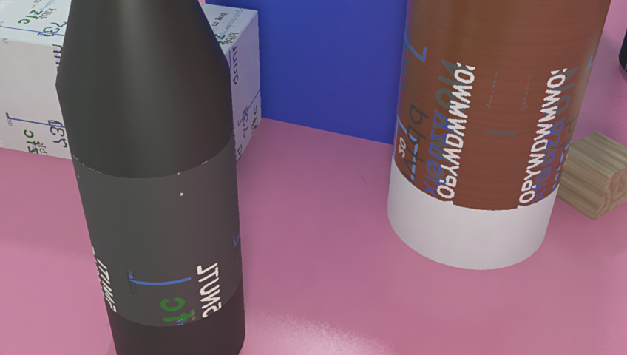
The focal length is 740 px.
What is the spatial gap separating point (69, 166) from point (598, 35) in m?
0.302

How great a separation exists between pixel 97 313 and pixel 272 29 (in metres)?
0.197

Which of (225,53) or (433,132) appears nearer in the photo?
(433,132)

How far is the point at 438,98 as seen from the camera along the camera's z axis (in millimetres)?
332

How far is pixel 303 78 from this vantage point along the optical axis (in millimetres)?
460

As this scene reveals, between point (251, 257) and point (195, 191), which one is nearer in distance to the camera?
point (195, 191)

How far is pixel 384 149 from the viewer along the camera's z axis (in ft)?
1.520

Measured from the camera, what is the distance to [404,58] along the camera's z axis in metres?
0.350

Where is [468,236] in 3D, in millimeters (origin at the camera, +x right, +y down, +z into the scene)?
(77, 29, 367)

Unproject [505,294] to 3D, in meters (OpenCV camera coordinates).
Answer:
(0.095, 0.058, 0.367)

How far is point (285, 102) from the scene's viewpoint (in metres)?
0.476

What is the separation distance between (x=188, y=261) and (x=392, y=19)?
206 mm

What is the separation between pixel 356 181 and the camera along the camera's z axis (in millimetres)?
437

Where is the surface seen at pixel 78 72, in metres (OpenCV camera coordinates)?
(-0.075, -0.033, 0.236)

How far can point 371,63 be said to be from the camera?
438mm

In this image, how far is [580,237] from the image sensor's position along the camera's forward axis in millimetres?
401

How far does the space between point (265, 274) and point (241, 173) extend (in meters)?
0.085

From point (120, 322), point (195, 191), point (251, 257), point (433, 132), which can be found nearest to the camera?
point (195, 191)

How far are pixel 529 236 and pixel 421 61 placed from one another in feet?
0.364

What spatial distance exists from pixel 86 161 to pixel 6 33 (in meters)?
0.196

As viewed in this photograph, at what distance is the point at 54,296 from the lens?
361 millimetres

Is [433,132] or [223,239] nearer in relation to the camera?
[223,239]

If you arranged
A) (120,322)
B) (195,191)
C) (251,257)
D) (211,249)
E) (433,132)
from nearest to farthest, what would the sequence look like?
1. (195,191)
2. (211,249)
3. (120,322)
4. (433,132)
5. (251,257)
